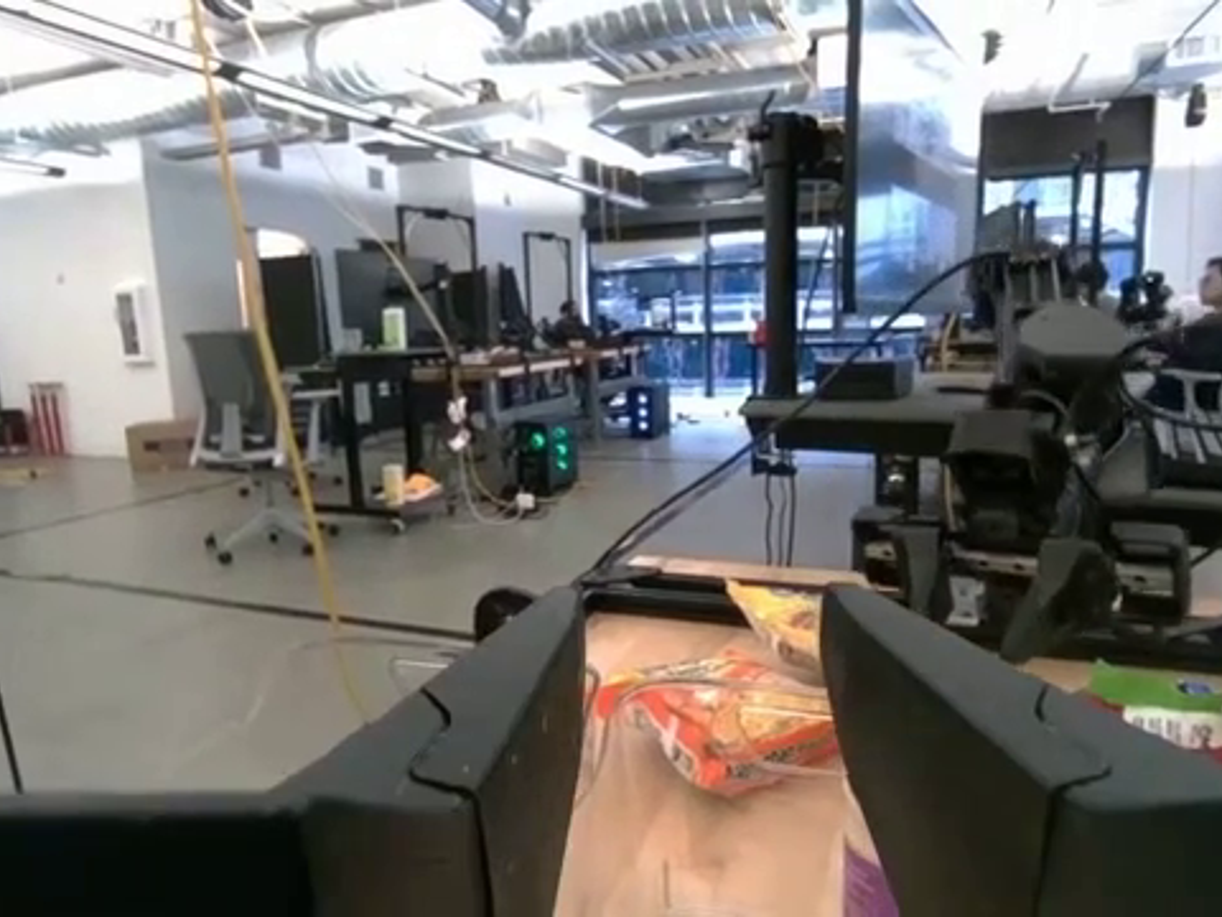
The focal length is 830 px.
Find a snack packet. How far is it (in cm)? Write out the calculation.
Position in the image: (742, 729)
Edges: (637, 673), (801, 766)
Size in pixels = sqrt((801 - 637)^2 + (766 - 673)^2) = 189 px
Physical size ≈ 10.9 cm
Depth = focal length * physical size / size in pixels = 830 * 10.9 / 189 = 47.9 cm
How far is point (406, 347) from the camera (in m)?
4.38
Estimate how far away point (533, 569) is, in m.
3.67
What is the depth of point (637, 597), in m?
0.75
